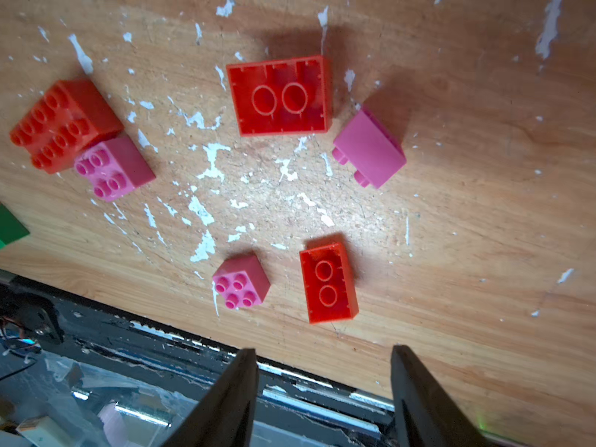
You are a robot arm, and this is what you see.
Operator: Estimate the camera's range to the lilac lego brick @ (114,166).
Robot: Around 16.5 cm
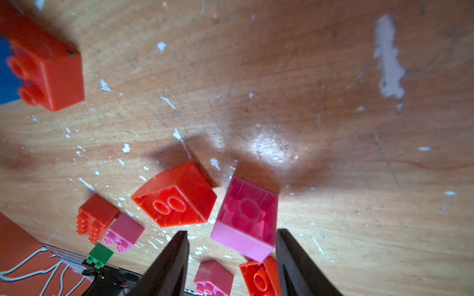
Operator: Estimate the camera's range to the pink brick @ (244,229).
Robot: Around 8.4 cm
